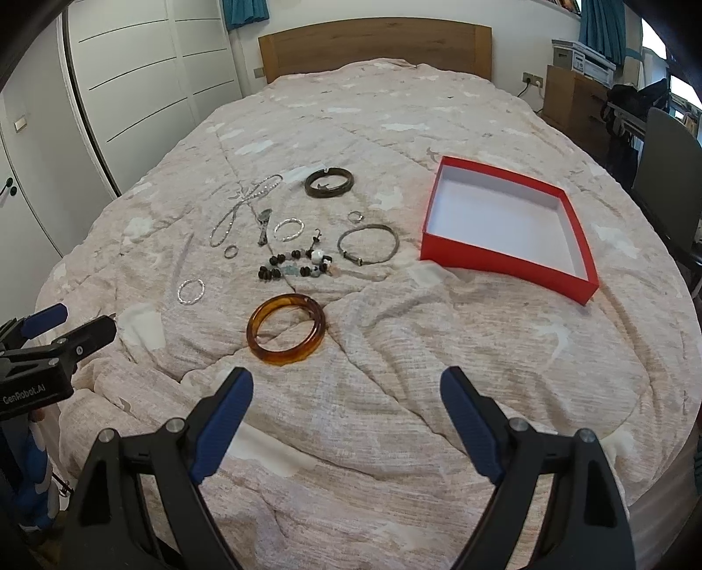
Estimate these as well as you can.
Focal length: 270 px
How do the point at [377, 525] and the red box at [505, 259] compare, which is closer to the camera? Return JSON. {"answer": "point at [377, 525]"}
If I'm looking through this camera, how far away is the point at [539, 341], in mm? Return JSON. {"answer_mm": 190}
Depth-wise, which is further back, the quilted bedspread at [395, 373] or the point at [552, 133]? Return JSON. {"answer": "point at [552, 133]"}
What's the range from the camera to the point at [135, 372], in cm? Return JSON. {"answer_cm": 21.8}
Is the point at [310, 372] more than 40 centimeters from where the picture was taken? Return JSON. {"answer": false}
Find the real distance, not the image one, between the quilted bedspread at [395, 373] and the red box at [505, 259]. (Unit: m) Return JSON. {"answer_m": 0.145}
